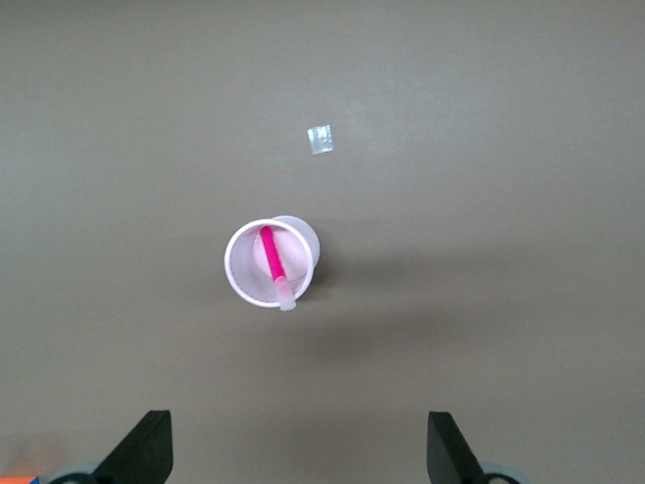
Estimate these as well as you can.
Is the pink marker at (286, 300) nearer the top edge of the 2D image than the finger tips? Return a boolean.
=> True
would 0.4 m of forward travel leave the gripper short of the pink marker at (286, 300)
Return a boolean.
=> False
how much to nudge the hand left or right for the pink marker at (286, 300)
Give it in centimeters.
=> left: 3.2
